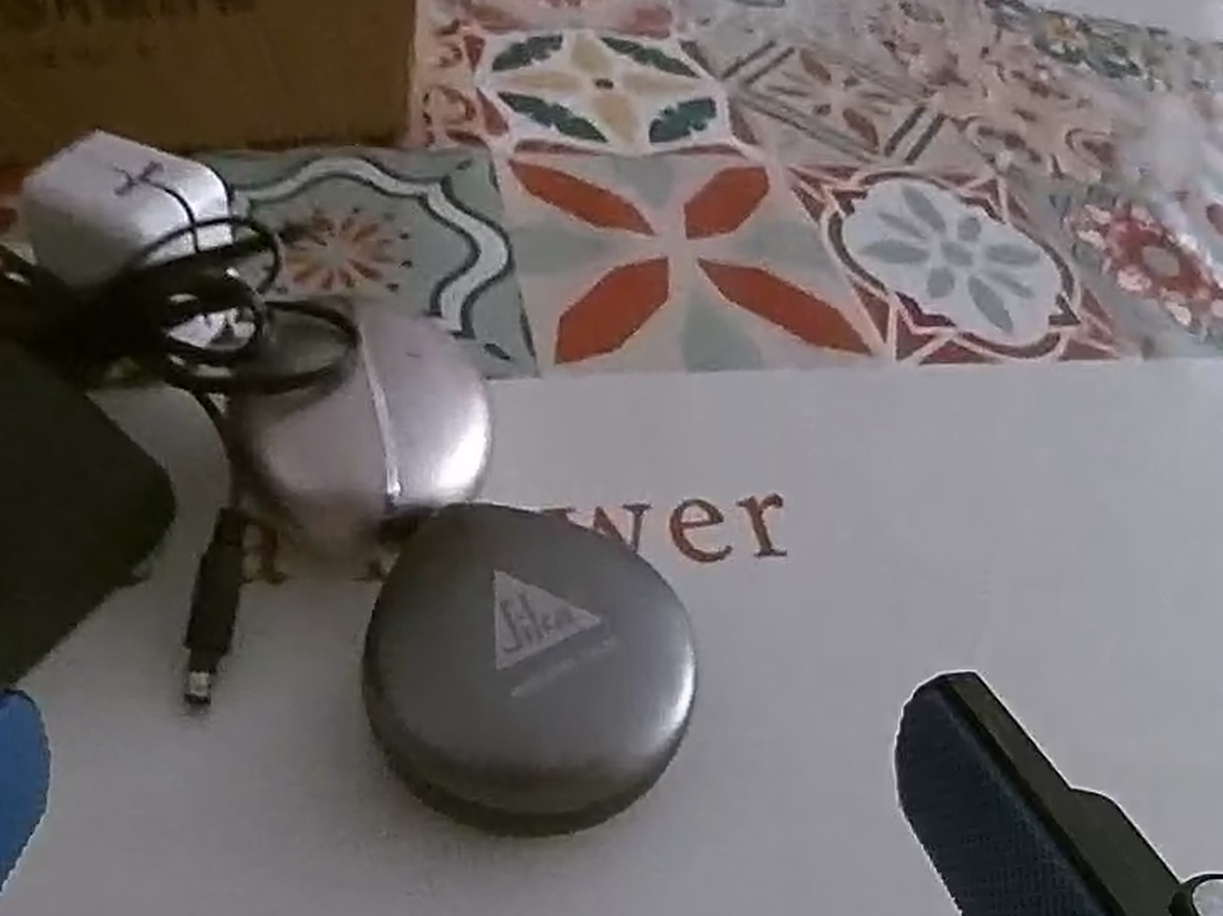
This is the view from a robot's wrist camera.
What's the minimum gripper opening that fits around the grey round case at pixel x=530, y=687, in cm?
The grey round case at pixel x=530, y=687: about 5.3 centimetres.
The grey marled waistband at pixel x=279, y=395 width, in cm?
The camera can't see the grey marled waistband from here.
